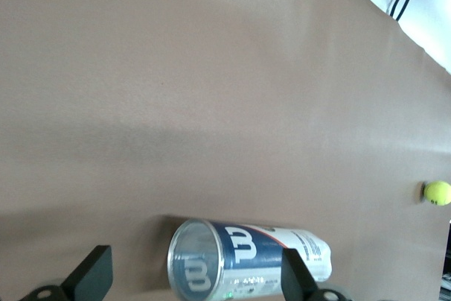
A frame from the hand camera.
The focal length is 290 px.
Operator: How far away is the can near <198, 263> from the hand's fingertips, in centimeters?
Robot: 10
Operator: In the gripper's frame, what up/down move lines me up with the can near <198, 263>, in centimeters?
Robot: down 4
